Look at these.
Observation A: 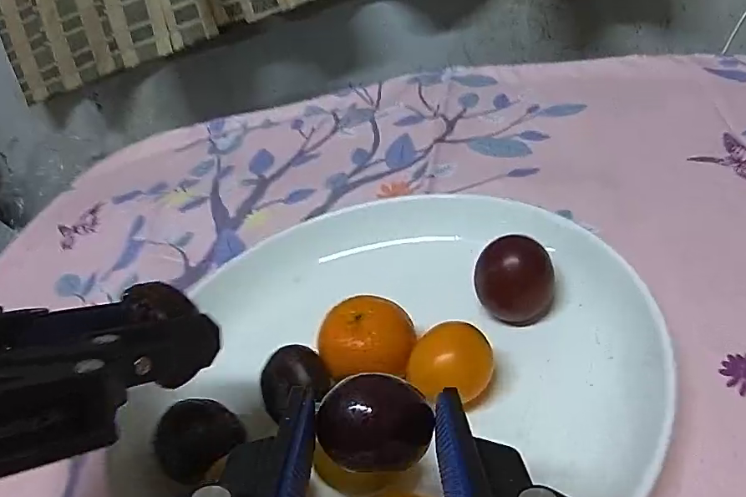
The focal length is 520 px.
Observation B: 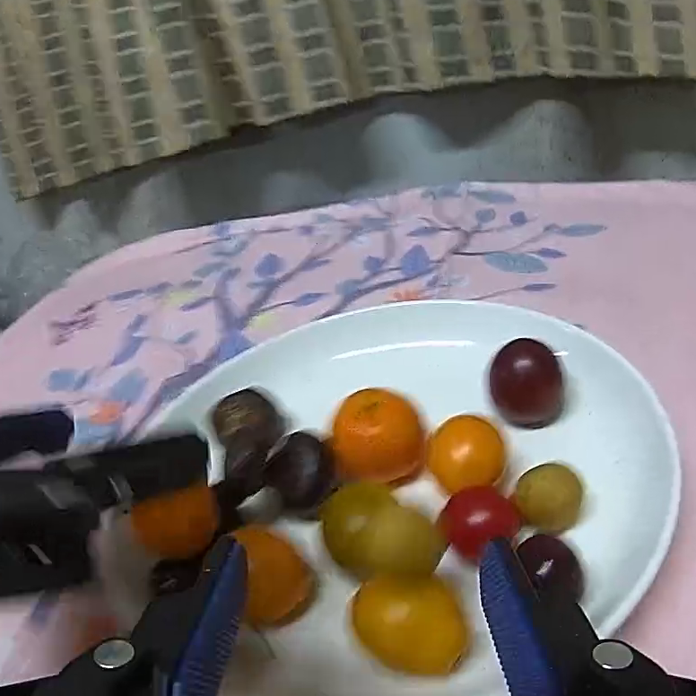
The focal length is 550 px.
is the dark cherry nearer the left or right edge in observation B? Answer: right
